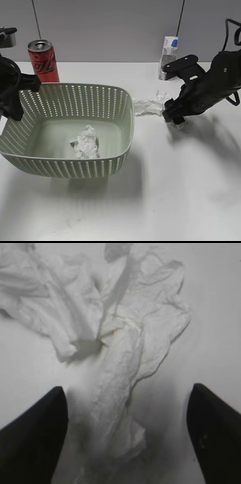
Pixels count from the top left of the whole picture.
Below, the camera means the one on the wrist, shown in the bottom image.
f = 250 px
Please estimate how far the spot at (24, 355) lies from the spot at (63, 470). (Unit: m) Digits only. 0.061
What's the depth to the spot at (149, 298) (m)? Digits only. 0.132
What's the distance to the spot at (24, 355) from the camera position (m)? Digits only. 0.130
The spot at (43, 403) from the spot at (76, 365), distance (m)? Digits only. 0.035
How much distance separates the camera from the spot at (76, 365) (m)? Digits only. 0.131
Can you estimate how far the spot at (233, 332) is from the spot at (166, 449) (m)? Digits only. 0.072
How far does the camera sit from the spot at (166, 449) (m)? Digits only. 0.129
